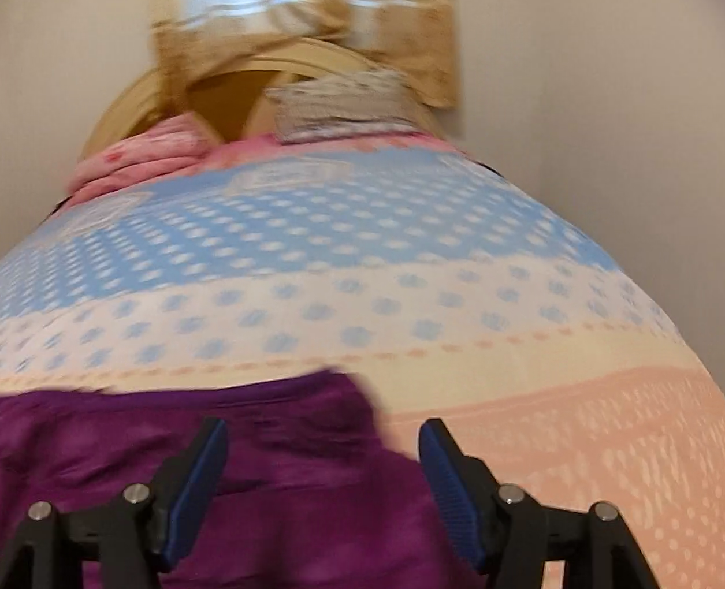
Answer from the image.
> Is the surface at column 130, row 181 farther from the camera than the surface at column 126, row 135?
no
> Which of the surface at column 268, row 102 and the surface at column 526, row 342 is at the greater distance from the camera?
The surface at column 268, row 102 is farther.
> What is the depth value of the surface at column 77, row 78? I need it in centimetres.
118.7 cm or so.
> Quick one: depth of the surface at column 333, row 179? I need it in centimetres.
Its depth is about 80.3 cm.
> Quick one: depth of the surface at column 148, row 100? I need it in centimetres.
It's 135.9 cm away.
